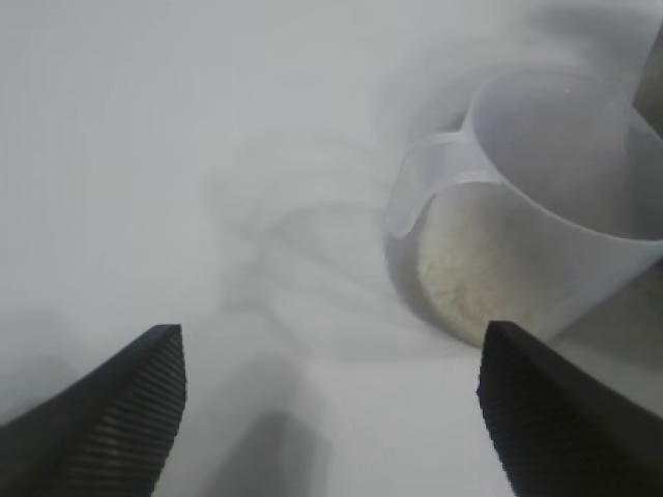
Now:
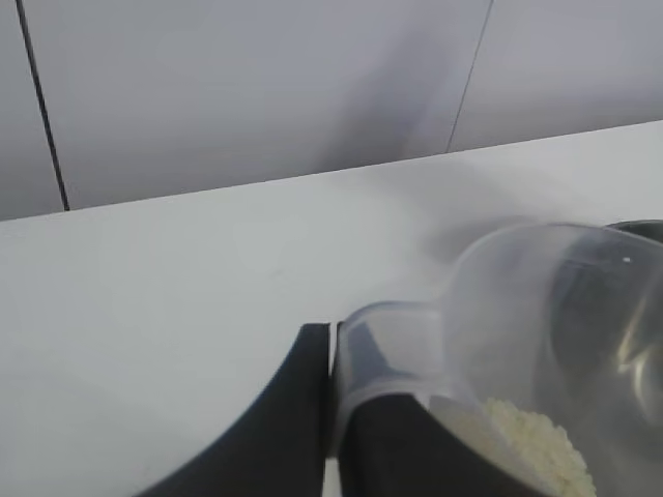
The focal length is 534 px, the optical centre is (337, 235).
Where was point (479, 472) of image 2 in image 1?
on the gripper
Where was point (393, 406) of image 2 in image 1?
on the gripper
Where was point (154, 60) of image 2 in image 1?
out of view
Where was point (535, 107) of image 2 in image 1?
out of view
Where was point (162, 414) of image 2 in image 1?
[238, 82]
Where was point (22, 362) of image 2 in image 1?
[111, 16]
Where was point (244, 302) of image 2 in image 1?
[327, 17]
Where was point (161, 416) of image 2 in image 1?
[237, 83]
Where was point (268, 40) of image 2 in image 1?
out of view
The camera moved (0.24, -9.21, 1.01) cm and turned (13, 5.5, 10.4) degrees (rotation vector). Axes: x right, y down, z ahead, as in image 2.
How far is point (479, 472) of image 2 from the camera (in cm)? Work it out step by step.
In image 1: it moves with the camera, so can't triangulate
Depth ≈ 6.5 cm
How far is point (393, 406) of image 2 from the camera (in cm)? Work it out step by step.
In image 1: it moves with the camera, so can't triangulate
Depth ≈ 8.3 cm
